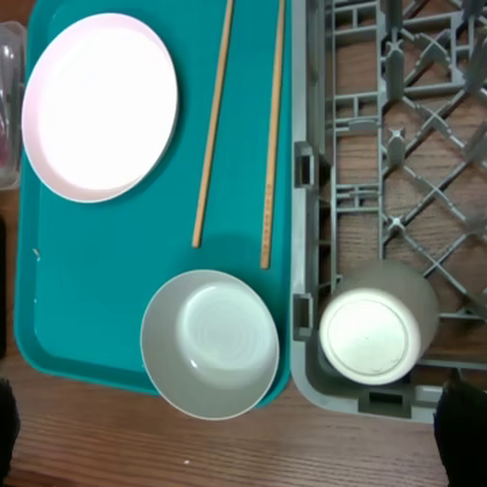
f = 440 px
Horizontally in the image, the small cup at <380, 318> is, relative to the bowl at <209, 329>, to the right.
Sliding the small cup over to the small white plate at <100, 95> would move it in the image in this vertical direction: up.
The way the small white plate at <100, 95> must go, vertically in the frame, to land at the bowl at <209, 329> is down.
If the bowl at <209, 329> were picked up and set down at the small white plate at <100, 95>, it would have traveled across the image to the left.
the depth move for the bowl at <209, 329> to reach the small cup, relative to the camera, is closer
Pushing the small cup to the small white plate at <100, 95> moves it, in depth from the camera, farther
